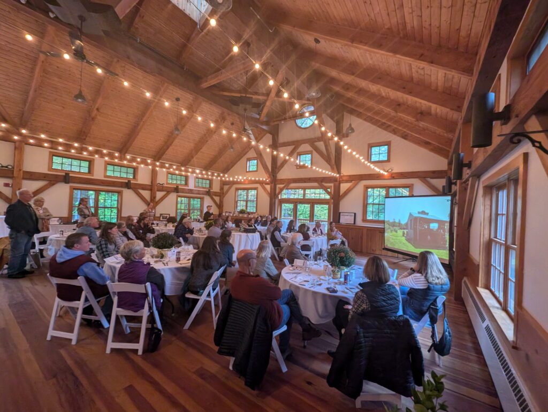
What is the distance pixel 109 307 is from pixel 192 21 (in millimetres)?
7642

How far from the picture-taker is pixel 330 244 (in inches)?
229

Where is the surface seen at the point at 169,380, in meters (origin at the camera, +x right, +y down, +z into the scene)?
(-0.99, 1.67, 2.29)

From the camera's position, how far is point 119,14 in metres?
4.65

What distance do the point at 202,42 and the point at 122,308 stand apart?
7.99m

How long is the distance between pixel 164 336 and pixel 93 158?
10.3 m

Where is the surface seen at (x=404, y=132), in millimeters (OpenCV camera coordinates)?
(4802, -2721, 8820)

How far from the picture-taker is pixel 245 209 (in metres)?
14.5

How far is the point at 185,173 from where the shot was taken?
13.5 metres

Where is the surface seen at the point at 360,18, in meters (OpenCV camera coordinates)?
(1.38, -2.99, 3.82)

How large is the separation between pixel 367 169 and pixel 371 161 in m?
0.36

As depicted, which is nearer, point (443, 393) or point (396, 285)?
point (443, 393)

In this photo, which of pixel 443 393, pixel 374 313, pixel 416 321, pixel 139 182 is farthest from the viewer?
pixel 139 182

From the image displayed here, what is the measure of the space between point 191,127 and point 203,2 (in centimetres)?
539

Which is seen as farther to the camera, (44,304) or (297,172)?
(297,172)

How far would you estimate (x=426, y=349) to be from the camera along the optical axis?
2943 millimetres

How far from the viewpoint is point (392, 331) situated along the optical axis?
1.81 meters

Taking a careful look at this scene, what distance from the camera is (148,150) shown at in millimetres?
11633

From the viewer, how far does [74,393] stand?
2.09 m

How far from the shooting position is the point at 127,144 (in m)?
10.5

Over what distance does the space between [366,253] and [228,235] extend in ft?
21.3

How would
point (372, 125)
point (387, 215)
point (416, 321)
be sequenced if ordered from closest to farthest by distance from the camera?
point (416, 321)
point (387, 215)
point (372, 125)

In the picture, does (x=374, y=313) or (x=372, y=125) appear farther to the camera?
(x=372, y=125)
